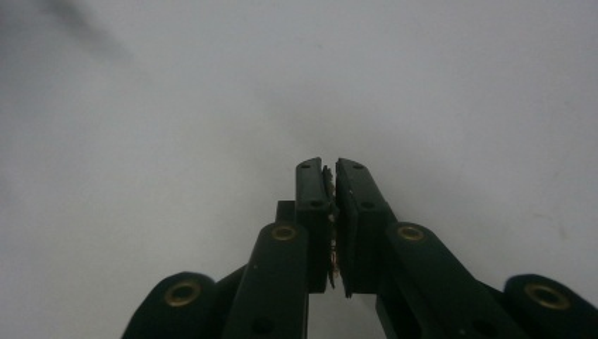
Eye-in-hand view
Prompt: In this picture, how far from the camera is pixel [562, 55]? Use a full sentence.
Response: Pixel [562, 55] lies at roughly 17.6 centimetres from the camera.

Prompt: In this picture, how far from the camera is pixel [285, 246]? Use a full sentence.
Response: Pixel [285, 246] lies at roughly 6.8 centimetres from the camera.

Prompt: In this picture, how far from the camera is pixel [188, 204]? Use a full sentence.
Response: Pixel [188, 204] lies at roughly 14.1 centimetres from the camera.

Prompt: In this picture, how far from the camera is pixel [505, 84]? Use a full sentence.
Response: Pixel [505, 84] lies at roughly 16.8 centimetres from the camera.

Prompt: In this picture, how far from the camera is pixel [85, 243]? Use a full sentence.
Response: Pixel [85, 243] lies at roughly 13.4 centimetres from the camera.

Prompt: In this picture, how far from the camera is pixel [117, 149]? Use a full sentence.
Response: Pixel [117, 149] lies at roughly 15.6 centimetres from the camera.

